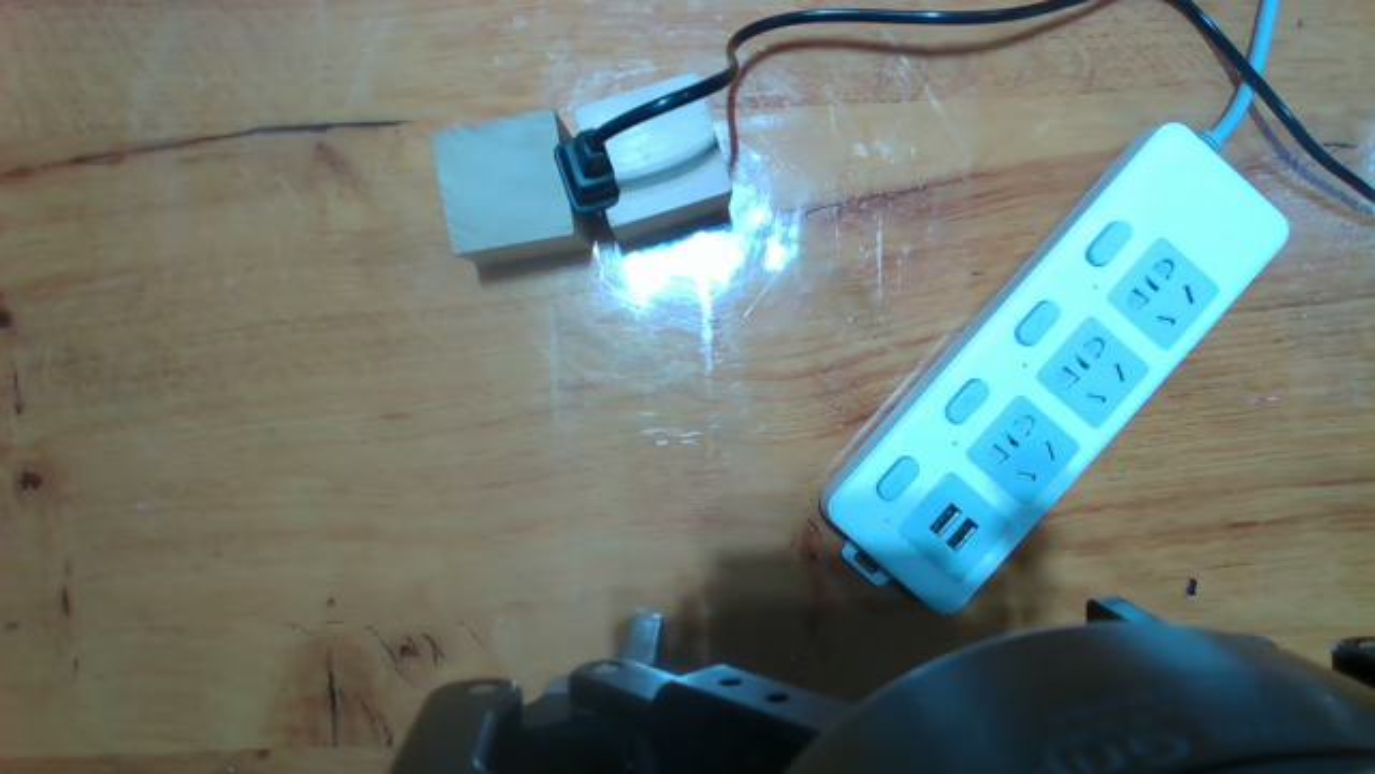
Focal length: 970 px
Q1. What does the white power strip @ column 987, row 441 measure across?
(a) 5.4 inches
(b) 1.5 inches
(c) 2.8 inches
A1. c

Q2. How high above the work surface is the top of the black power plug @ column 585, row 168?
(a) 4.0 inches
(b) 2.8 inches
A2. b

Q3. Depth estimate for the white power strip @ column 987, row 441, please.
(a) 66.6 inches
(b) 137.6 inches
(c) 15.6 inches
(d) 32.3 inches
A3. c

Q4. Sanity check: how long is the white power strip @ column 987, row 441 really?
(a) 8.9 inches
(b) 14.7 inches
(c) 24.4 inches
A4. a

